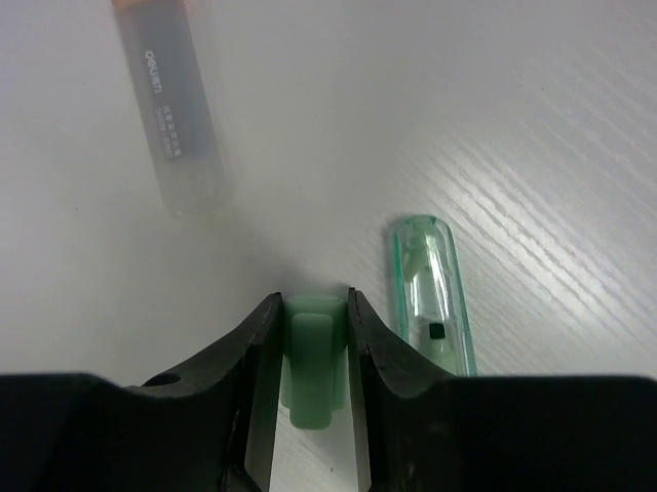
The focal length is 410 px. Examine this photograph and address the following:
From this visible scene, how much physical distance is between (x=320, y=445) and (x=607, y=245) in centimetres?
13.1

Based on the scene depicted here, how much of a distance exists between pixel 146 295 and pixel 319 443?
0.088m

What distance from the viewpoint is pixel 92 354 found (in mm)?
157

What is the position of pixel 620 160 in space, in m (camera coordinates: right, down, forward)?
(0.104, -0.032, 0.143)

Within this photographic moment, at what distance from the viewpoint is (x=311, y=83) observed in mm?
145

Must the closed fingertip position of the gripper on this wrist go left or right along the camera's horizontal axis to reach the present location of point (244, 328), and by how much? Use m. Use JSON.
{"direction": "left", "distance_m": 0.017}

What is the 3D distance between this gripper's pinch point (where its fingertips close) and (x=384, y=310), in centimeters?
2.5

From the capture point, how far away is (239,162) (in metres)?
0.148

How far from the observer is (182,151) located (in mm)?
147

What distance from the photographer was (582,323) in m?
0.149

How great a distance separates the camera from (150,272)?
153 mm

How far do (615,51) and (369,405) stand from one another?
0.153 metres

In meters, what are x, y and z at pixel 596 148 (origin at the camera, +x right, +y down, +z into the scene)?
(0.095, -0.036, 0.143)

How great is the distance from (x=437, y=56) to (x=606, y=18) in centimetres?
5.9

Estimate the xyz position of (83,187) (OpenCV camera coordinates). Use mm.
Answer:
(-93, -23, 151)

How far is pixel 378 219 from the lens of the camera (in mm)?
148

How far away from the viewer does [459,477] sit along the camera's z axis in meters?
0.032

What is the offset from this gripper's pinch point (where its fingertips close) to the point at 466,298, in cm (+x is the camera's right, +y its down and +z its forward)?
(5.5, -0.1, 0.0)

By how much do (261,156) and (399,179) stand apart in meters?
0.051

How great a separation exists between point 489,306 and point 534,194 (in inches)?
1.73

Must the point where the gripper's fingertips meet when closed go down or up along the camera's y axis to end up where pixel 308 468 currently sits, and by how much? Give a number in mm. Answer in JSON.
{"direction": "down", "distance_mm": 67}

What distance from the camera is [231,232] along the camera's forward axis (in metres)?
0.151
